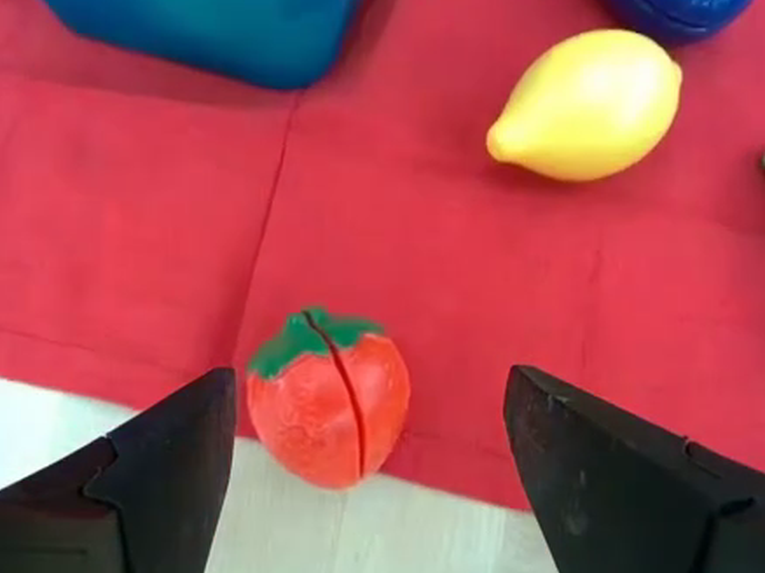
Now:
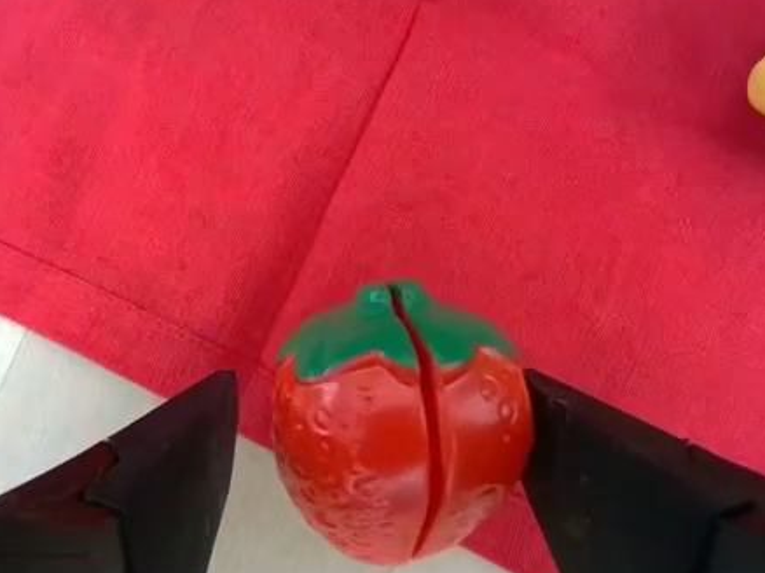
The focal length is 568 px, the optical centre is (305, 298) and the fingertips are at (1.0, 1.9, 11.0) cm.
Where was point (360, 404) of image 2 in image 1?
[304, 384]
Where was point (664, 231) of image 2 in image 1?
[472, 243]
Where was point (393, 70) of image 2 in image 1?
[278, 178]
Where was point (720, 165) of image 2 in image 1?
[496, 195]
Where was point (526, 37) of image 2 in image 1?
[358, 142]
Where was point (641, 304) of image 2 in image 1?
[467, 291]
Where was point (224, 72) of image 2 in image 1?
[169, 197]
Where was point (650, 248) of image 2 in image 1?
[465, 255]
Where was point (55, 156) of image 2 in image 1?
[65, 274]
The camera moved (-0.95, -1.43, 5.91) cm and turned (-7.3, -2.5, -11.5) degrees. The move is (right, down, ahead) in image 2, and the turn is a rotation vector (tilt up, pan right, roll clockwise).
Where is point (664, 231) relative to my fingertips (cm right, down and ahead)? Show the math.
Match in image 1: (472, 243)
Lens distortion: small
Corrected for the turn = (472, 243) rotated by (7.3, 2.5, 11.5) degrees = (518, 206)
Disparity in x = 518 - 664 = -146 px
Pixels from centre = 518 - 305 = 213 px
Depth = (focal length × move right - pixels from centre × move ahead) / disparity = (568 × (-0.95) - 213 × 5.91) / (-146) = (-539.6 - 1258.83) / (-146) = -1798.43 / (-146) = 12.3 cm
Right of the camera = (x - centre x) × depth / focal length = (664 - 305) × 12.3 / 568 = 7.8 cm
Down from the camera = (y - centre y) × depth / focal length = (231 - 298) × 12.3 / 568 = -1.5 cm
From the fingertips = (right, down, depth) - fingertips = (7.8, -1.5, 12.3) - (1.0, 1.9, 11.0) = (6.8, -3.4, 1.3) cm
Would closing now pinch that exact spot? no
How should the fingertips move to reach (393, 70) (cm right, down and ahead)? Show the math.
Match in image 1: (278, 178)
Lens distortion: small
Corrected for the turn = (278, 178) rotated by (7.3, 2.5, 11.5) degrees = (335, 100)
Disparity in x = 335 - 393 = -58 px
Pixels from centre = 335 - 305 = 30 px
Depth = (focal length × move right - pixels from centre × move ahead) / disparity = (568 × (-0.95) - 30 × 5.91) / (-58) = (-539.6 - 177.3) / (-58) = -716.9 / (-58) = 12.4 cm
Right of the camera = (x - centre x) × depth / focal length = (393 - 305) × 12.4 / 568 = 1.9 cm
Down from the camera = (y - centre y) × depth / focal length = (70 - 298) × 12.4 / 568 = -5.0 cm
From the fingertips = (right, down, depth) - fingertips = (1.9, -5.0, 12.4) - (1.0, 1.9, 11.0) = (0.9, -6.9, 1.4) cm
Would closing now pinch that exact spot? no
